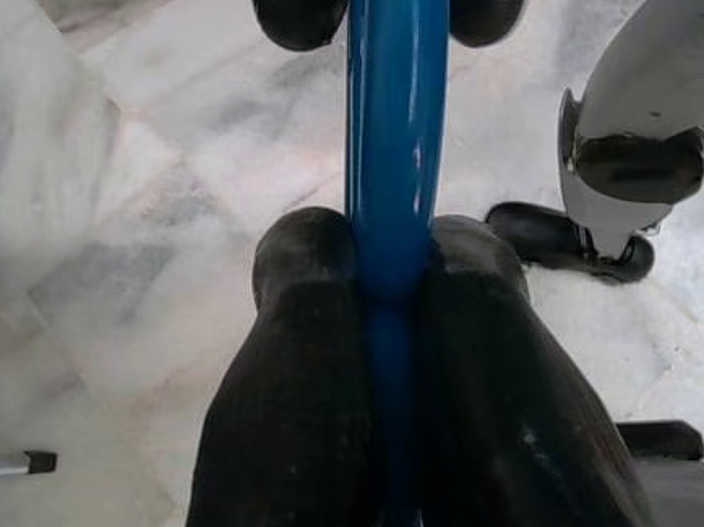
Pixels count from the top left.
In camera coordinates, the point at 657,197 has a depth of 17.1 inches.
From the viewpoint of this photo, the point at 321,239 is 3.3 inches away.
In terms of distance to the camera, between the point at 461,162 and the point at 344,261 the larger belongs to the point at 461,162.
